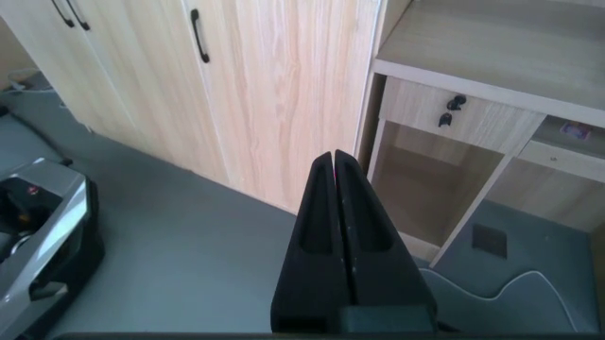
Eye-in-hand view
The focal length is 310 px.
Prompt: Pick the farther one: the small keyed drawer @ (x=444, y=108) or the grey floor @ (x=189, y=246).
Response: grey floor

